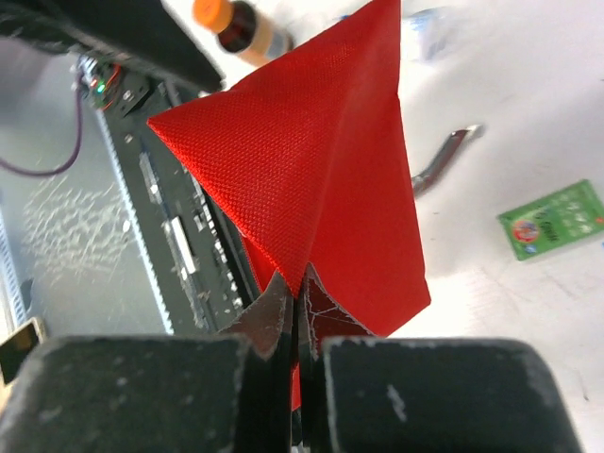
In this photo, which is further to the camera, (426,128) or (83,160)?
(83,160)

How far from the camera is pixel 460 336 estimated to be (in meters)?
0.286

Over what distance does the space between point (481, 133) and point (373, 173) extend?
16.1 centimetres

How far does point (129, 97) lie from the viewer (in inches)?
18.35

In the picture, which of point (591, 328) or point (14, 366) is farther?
point (14, 366)

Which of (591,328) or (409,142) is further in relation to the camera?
(409,142)

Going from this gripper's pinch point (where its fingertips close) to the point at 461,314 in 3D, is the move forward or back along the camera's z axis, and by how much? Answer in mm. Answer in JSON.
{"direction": "forward", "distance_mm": 135}

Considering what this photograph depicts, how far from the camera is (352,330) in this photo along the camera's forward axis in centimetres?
8.1

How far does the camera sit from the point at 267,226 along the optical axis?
0.345 feet

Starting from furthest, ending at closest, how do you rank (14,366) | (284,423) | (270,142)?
(14,366) > (270,142) > (284,423)

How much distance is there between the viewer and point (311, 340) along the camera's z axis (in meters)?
0.073

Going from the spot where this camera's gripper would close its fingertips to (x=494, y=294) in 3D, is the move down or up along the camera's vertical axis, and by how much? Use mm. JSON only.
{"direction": "down", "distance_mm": 33}

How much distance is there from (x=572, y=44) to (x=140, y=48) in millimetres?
271

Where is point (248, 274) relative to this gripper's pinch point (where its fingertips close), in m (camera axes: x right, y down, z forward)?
(-0.056, 0.033, 0.249)

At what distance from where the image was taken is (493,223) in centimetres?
27.2

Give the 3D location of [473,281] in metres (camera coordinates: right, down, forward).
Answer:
(0.131, 0.041, 0.280)

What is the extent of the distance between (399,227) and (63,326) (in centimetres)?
59.1

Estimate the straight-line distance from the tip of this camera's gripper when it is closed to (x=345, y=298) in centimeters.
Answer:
2.9

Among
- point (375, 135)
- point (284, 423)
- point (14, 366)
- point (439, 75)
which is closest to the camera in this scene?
point (284, 423)

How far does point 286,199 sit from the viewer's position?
11.0cm

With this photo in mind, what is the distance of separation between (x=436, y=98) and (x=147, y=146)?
13.55 inches

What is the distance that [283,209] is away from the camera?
0.356 feet

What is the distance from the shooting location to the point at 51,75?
57.4 cm

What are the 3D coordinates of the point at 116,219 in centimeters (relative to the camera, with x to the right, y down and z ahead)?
(-25.1, -1.1, 49.7)

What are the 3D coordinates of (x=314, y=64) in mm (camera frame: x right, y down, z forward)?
(5, -58, 130)

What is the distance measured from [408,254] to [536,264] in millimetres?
130

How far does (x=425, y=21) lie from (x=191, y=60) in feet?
0.616
